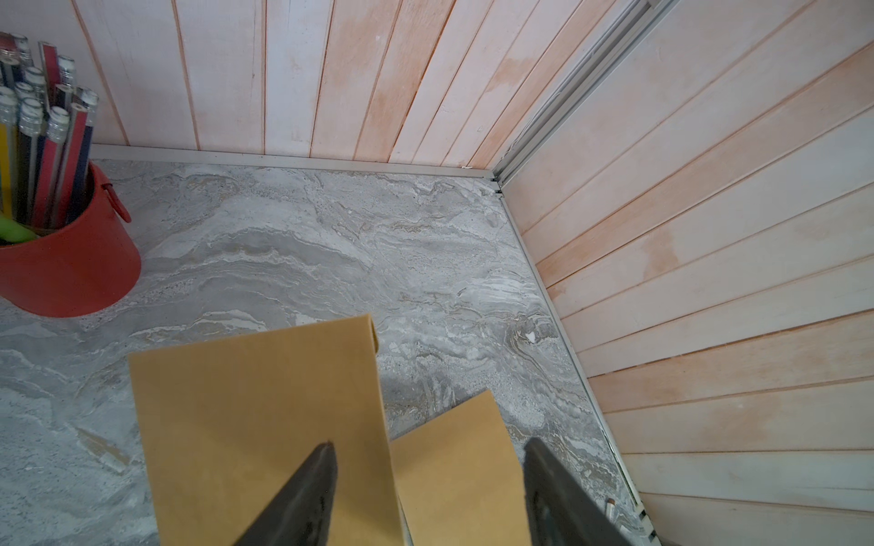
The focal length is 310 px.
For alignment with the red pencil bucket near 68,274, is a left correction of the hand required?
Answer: yes
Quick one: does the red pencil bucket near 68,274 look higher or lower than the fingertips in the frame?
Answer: In the frame, the red pencil bucket near 68,274 appears higher than the fingertips.
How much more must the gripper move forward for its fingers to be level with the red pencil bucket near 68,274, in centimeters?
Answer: The forward distance from the fingertips along the tool axis to the red pencil bucket near 68,274 is 14.1 cm.
